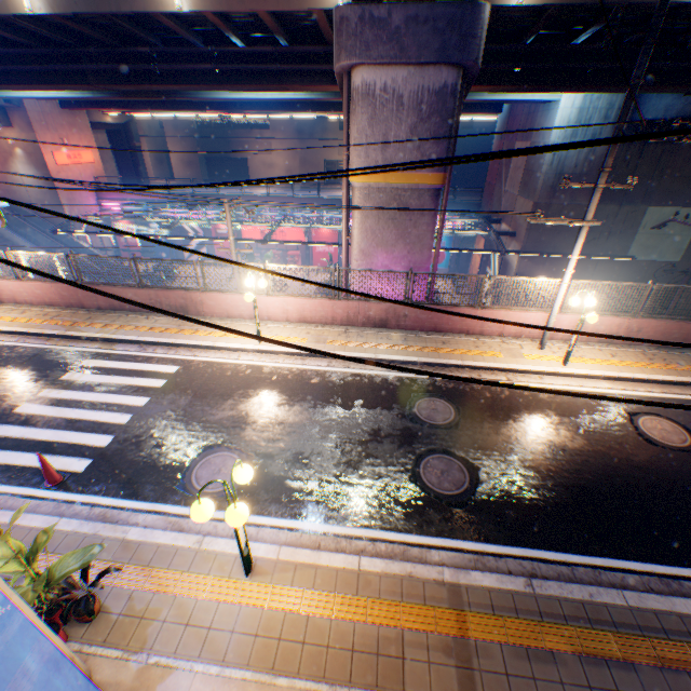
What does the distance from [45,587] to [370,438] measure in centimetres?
606

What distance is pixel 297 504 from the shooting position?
689 cm

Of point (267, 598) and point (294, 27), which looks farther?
point (294, 27)

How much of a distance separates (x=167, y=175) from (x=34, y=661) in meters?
66.5

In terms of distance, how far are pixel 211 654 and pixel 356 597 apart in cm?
213

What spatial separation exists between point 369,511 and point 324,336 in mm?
6700

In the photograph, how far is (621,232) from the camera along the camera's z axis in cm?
2028

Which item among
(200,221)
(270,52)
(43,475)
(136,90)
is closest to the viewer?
(43,475)

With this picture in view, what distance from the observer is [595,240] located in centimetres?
2066

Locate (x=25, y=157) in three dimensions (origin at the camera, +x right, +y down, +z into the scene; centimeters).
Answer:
(-2743, -1615, 2961)

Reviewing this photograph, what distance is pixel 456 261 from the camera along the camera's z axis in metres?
32.6

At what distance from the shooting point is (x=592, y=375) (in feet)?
34.7

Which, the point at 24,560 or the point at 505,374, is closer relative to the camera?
the point at 24,560

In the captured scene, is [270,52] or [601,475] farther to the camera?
[270,52]

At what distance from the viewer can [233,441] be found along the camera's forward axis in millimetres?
8305

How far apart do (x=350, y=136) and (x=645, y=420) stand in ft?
39.3

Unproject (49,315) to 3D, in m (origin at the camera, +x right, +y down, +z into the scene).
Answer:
(-11.49, -1.15, 13.40)

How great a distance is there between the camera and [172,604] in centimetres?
522

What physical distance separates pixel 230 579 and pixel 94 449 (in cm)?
490

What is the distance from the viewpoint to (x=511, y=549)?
6.21 m

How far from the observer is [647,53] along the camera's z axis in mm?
7715

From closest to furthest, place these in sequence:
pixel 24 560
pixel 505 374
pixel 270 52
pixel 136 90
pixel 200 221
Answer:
pixel 24 560
pixel 505 374
pixel 270 52
pixel 136 90
pixel 200 221

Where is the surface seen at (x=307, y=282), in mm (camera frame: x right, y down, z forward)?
(-370, -609, 3334)
